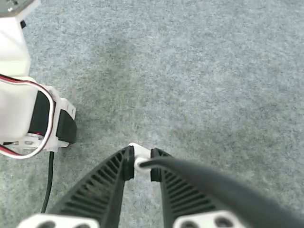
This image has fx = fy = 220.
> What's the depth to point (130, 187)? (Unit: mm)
about 223 millimeters
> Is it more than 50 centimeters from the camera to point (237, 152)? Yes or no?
no
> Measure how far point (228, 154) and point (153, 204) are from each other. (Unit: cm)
about 9.4 centimeters
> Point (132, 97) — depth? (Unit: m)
about 0.261 meters
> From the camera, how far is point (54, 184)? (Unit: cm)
about 23.1 centimeters
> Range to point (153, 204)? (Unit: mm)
about 216 millimeters
